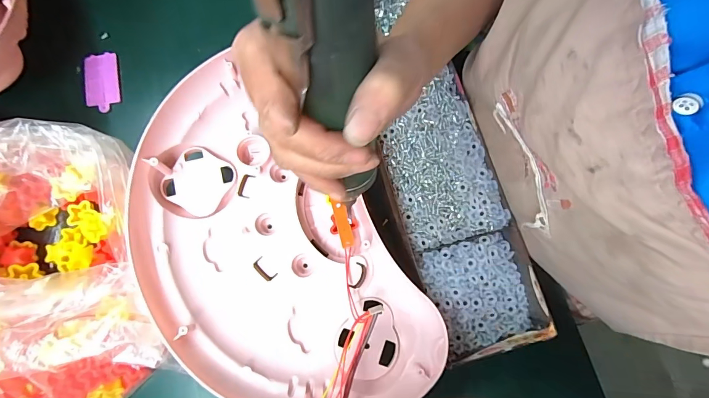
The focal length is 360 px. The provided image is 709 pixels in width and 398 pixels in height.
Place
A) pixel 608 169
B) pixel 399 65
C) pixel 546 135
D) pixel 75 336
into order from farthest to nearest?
pixel 75 336, pixel 546 135, pixel 608 169, pixel 399 65

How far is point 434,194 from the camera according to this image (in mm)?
348

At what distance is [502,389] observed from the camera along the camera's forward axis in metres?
0.34

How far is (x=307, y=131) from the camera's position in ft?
0.57

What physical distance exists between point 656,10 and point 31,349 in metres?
0.42

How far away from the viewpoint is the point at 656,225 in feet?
0.59

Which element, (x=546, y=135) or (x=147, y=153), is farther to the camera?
(x=147, y=153)

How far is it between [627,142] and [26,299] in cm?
41.4

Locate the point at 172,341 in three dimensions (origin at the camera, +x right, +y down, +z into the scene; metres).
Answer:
(-0.140, 0.110, 0.282)

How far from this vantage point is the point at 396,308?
0.32 metres

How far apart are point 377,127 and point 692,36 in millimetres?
140

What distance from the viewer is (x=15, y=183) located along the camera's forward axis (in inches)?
12.98

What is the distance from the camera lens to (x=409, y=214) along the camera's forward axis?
34.2cm

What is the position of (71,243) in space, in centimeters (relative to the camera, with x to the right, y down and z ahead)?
(-26.6, 4.1, 34.3)

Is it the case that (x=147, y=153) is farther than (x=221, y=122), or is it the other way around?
(x=221, y=122)

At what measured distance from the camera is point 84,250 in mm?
342

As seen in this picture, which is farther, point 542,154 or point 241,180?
point 241,180

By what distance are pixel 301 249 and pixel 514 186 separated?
0.642 feet

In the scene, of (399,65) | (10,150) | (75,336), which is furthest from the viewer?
(10,150)

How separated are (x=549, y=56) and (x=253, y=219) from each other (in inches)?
10.15

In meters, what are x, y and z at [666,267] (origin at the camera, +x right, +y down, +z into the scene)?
(0.158, 0.035, 0.185)

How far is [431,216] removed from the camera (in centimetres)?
34.2

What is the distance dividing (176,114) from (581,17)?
0.31m
